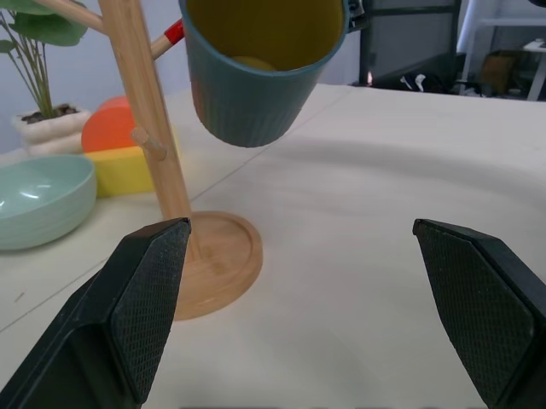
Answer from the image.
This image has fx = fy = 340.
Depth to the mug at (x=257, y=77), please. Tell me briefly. 6.0 inches from the camera.
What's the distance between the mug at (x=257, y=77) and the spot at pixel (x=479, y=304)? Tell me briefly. Somewhere around 5.0 inches.
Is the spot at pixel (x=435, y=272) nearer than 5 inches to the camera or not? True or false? True.
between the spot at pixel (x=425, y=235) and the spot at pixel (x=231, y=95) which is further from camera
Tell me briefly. The spot at pixel (x=231, y=95) is farther.
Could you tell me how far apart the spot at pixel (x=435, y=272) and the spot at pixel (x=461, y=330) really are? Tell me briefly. Straight line: 0.7 inches.
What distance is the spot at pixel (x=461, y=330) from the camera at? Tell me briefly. The spot at pixel (x=461, y=330) sits about 3.0 inches away.
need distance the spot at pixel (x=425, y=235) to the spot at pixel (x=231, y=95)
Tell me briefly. Around 4.7 inches.
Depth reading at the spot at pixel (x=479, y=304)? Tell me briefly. Depth: 2.8 inches.
